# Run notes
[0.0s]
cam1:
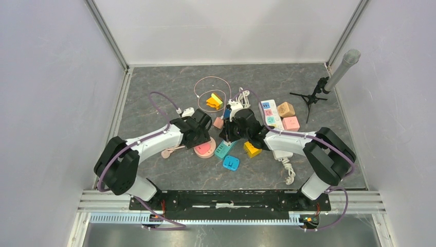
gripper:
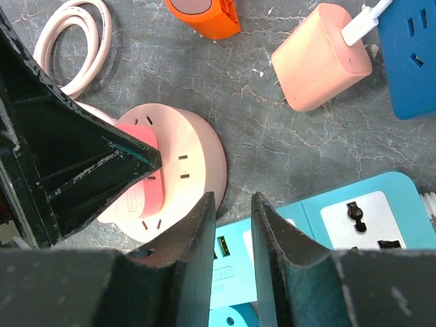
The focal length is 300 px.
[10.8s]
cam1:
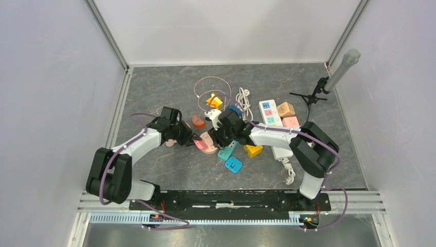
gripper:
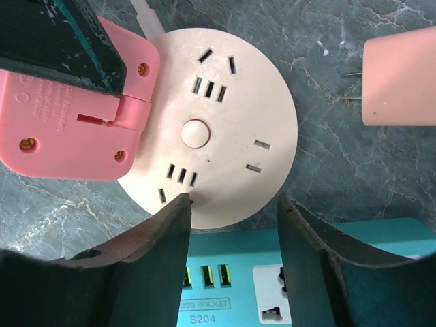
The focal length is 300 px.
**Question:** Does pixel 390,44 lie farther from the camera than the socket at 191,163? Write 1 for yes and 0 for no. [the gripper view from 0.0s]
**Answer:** 0

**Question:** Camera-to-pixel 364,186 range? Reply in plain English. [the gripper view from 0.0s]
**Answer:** Estimated at 5.8 inches.

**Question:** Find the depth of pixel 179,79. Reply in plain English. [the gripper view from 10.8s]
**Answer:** The depth is 5.7 inches.

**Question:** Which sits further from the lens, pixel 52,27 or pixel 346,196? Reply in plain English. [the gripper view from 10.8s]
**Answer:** Pixel 346,196 is the more distant one.

